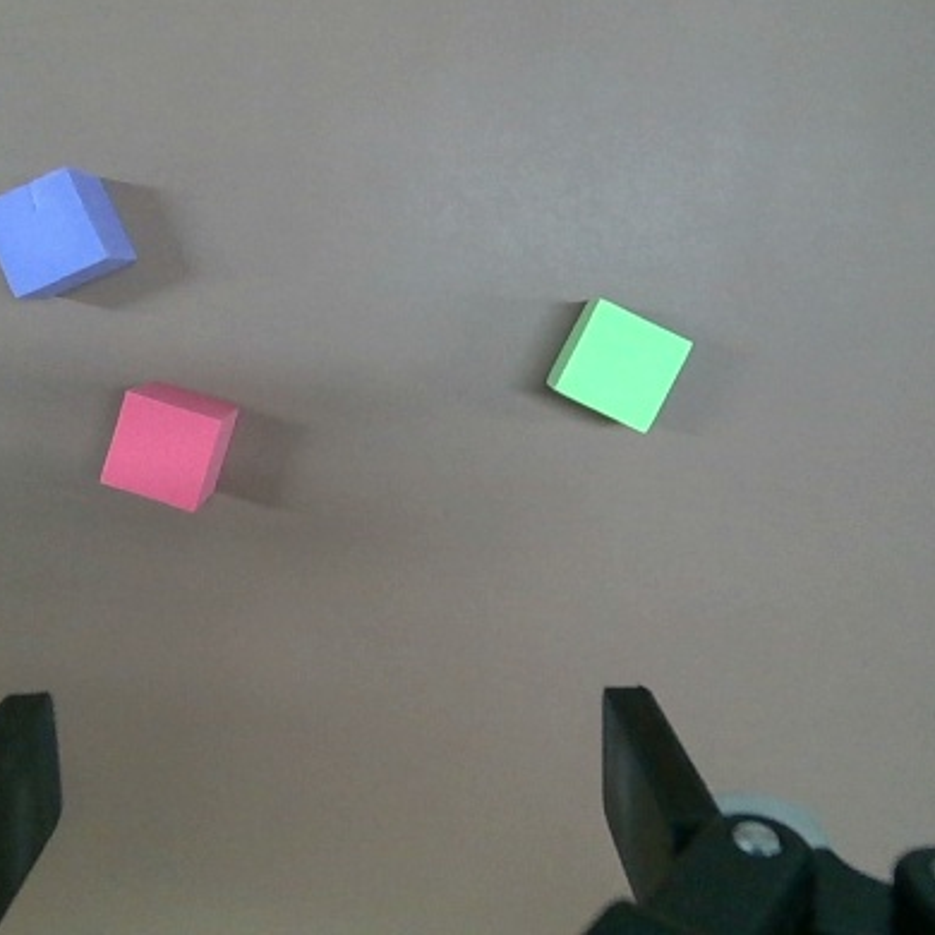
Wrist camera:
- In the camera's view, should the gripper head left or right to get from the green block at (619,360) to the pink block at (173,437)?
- Left.
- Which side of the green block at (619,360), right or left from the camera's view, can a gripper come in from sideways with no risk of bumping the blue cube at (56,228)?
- Right.
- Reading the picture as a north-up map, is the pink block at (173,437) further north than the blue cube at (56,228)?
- No.
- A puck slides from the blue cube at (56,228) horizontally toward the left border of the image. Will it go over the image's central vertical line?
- No.
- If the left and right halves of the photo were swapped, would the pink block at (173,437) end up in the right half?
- Yes.
